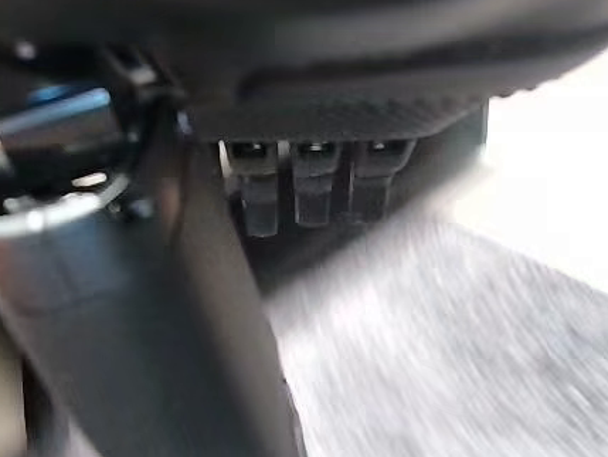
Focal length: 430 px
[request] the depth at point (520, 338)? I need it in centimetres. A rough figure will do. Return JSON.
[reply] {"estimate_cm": 47}
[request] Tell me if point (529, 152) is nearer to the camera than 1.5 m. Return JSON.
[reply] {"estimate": true}
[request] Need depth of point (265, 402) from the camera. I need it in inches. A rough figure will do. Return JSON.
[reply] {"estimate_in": 3}
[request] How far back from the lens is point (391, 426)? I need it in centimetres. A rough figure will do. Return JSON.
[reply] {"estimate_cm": 44}
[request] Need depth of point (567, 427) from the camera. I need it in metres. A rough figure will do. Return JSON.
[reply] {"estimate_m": 0.39}
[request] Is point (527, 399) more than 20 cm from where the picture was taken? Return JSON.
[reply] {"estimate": true}
